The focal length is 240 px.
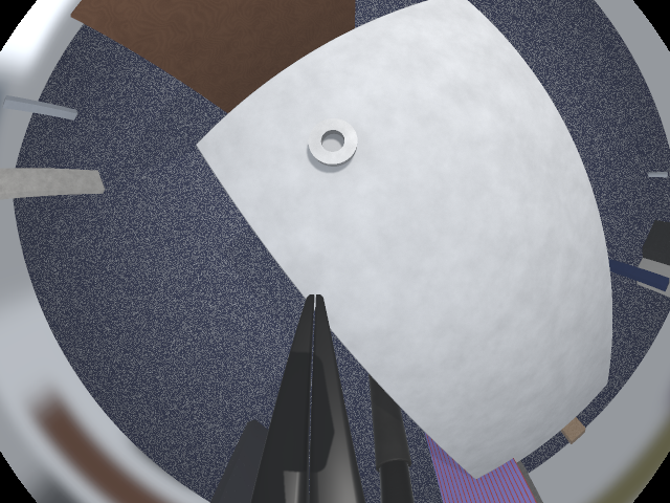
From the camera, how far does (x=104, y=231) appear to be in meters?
1.279

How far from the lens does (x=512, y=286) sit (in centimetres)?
34.2

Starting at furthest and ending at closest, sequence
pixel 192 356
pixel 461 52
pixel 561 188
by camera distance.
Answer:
1. pixel 192 356
2. pixel 561 188
3. pixel 461 52

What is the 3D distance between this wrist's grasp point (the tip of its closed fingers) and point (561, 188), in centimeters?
48.8

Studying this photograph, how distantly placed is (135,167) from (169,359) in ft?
4.666

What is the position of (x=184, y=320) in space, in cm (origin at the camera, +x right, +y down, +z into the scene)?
(-98.6, 45.0, 133.8)

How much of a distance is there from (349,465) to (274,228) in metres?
0.319

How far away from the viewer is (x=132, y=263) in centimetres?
130.1

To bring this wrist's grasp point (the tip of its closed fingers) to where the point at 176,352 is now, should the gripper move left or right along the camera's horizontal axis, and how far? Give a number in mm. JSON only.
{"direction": "left", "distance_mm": 1147}

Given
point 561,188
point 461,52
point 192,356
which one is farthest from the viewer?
point 192,356

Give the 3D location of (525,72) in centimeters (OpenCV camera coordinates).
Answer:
(35.9, -33.7, 26.7)

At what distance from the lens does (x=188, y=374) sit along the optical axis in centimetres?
143.1

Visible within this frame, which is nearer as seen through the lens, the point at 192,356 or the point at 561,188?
the point at 561,188

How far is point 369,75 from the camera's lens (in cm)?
29.9

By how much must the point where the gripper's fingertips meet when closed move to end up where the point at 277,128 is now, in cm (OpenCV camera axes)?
(-7.4, -20.8, 18.8)

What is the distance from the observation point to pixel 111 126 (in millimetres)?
1128

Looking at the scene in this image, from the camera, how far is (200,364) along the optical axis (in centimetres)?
139.7

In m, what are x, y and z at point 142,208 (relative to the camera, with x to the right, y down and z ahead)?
(-1.257, -0.284, 1.222)

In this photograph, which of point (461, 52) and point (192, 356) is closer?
point (461, 52)

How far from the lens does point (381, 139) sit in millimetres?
317

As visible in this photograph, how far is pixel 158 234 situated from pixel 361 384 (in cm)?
157.5

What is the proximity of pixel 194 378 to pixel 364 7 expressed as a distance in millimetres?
2759

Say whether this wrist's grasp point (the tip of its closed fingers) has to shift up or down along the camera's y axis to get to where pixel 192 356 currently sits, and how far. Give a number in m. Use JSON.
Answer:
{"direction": "down", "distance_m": 0.716}

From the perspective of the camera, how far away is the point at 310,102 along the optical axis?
0.312m

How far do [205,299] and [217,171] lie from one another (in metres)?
1.197

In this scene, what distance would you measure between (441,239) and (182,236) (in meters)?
1.388
